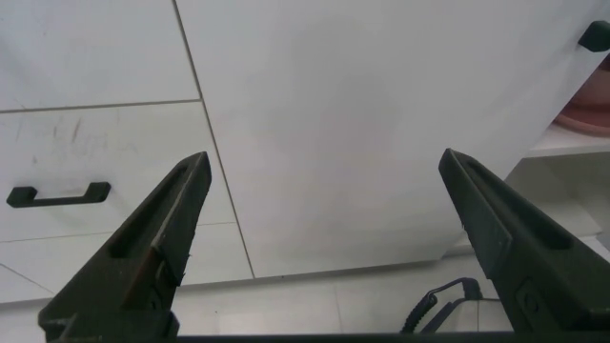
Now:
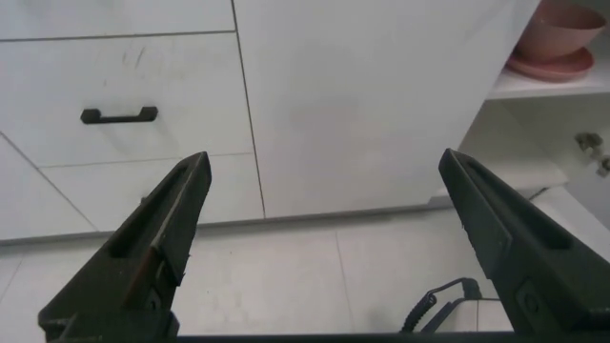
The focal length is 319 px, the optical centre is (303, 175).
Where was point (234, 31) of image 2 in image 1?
[199, 100]
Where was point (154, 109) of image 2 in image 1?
[106, 184]
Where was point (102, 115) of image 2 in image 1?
[38, 194]
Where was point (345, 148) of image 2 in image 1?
[347, 213]
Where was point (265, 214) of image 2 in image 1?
[254, 274]
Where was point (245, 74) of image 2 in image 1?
[218, 146]
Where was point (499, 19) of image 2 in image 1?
[550, 76]
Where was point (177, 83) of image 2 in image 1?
[130, 157]
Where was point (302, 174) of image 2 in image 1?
[295, 239]
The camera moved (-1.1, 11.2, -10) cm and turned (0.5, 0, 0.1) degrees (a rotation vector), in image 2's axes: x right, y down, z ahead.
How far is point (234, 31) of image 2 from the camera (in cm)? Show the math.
Match in image 1: (199, 100)
Lens distortion: small
With the camera's turn undone = (199, 100) rotated by (-0.5, 0, -0.1) degrees = (199, 103)
Parallax in y = 103 − 31 = 72 px
Pixels from centre = 103 − 175 = -72 px
Depth = (focal length × move down − pixels from centre × move ahead) ÷ parallax = (319 × 11.2 − (-72) × (-10)) ÷ 72 = (3572.8 − 720) ÷ 72 = 2852.8 ÷ 72 = 39.6 cm
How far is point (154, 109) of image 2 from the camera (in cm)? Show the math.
Match in image 1: (106, 184)
Lens distortion: small
With the camera's turn undone = (106, 184) rotated by (-0.5, 0, -0.1) degrees = (106, 187)
Parallax in y = 187 − 109 = 78 px
Pixels from centre = 187 − 175 = 12 px
Depth = (focal length × move down − pixels from centre × move ahead) ÷ parallax = (319 × 11.2 − 12 × (-10)) ÷ 78 = (3572.8 − (-120)) ÷ 78 = 3692.8 ÷ 78 = 47.3 cm
